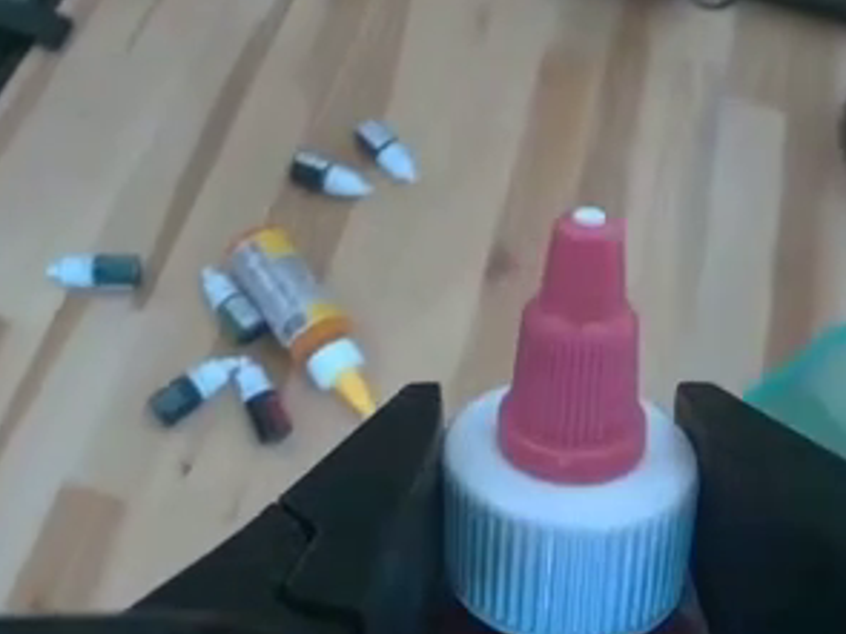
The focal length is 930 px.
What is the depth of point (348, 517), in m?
0.072
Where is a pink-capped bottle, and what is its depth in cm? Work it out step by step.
Pixel: (569, 469)
Edges: (446, 484), (695, 496)
Size in the image = √((695 − 446)² + (496 − 484)²) = 249 px
Real size ≈ 2.4 cm
Distance = focal length × real size / size in the image = 930 × 2.4 / 249 = 9.0 cm
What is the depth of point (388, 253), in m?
0.559
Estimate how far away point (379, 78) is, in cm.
62.3
